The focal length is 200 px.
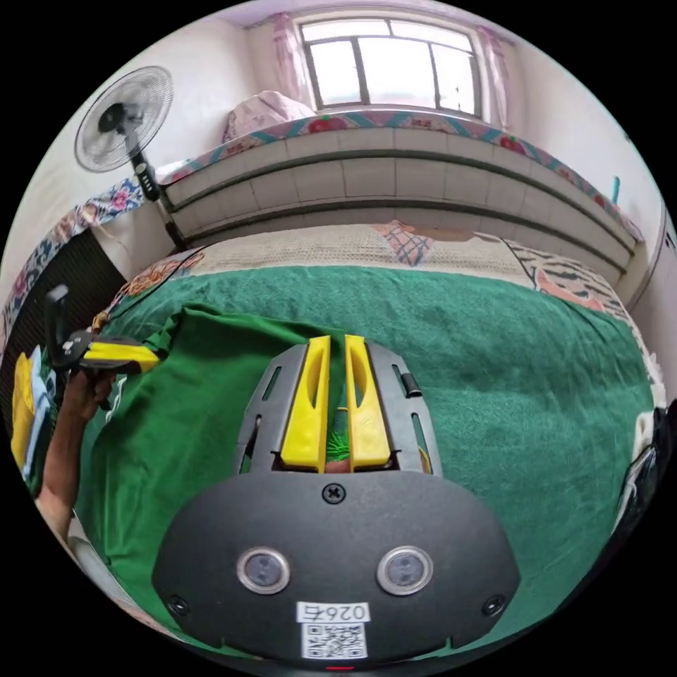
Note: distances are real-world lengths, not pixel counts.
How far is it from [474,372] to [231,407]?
0.371 m

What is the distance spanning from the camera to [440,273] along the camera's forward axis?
1.230ft

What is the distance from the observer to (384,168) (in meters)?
0.850

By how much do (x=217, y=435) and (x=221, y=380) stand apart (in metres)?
0.093

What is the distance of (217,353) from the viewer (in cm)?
32.3

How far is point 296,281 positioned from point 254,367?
207 millimetres

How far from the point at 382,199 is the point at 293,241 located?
80.5cm

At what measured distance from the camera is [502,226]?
981 millimetres

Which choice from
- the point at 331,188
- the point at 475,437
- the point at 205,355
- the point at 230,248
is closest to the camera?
the point at 475,437

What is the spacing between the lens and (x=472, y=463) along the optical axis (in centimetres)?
18.2

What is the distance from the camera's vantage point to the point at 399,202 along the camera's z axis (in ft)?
3.302

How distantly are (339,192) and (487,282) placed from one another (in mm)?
1066

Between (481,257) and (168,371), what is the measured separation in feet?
2.659

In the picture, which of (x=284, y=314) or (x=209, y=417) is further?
(x=284, y=314)

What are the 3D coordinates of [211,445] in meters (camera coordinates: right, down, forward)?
(-0.190, 0.150, 0.231)

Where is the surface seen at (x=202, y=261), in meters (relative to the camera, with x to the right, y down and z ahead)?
(-0.544, -0.319, 0.624)

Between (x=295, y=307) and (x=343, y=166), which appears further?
(x=343, y=166)

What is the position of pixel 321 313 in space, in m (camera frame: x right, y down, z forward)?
(-0.036, -0.053, 0.347)

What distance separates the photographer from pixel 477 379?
0.249 meters

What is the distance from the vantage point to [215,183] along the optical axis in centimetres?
90.2

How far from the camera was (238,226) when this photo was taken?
1.180m

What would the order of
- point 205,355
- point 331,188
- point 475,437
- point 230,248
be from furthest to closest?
point 331,188
point 230,248
point 205,355
point 475,437
